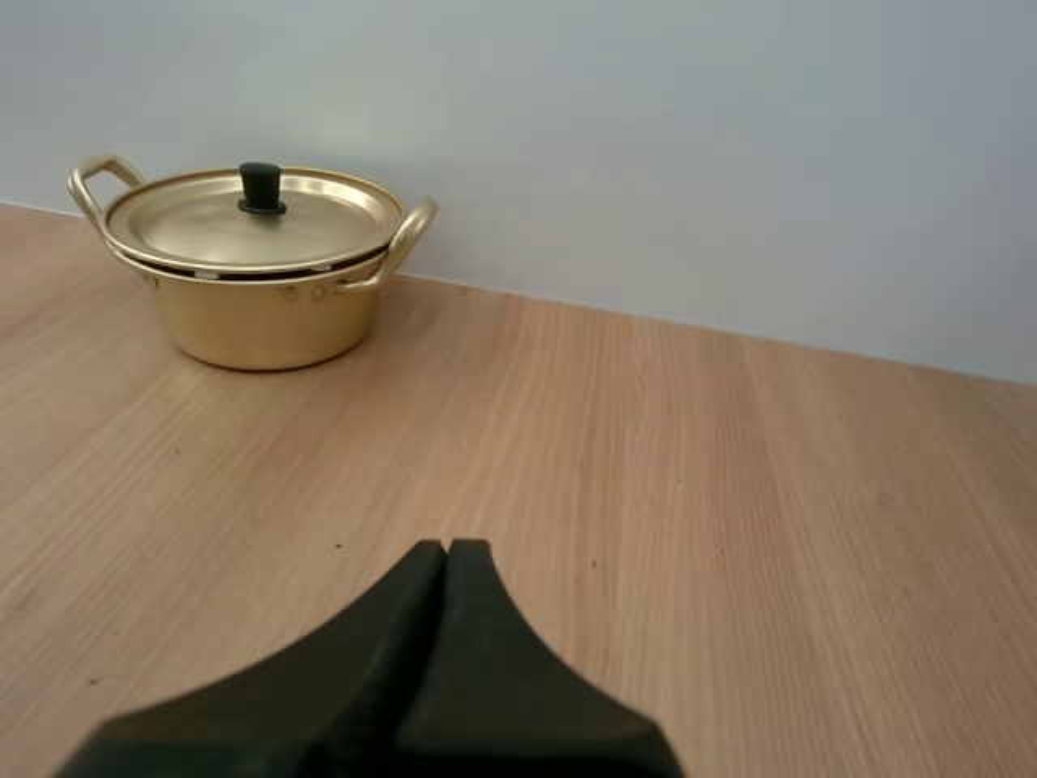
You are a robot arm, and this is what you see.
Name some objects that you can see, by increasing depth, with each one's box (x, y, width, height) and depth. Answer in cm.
1. gold metal pot: [68, 156, 369, 215]; 31.4 cm
2. gold pot lid: [100, 164, 303, 110]; 36.0 cm

